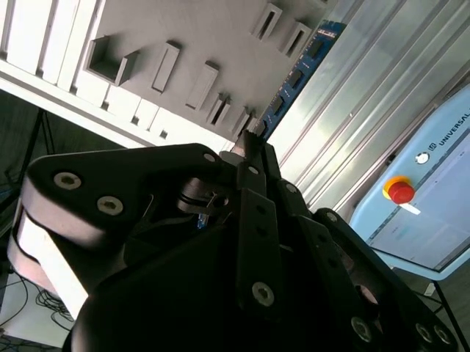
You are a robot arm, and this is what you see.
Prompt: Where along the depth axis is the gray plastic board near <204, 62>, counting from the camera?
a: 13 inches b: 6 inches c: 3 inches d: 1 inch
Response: a

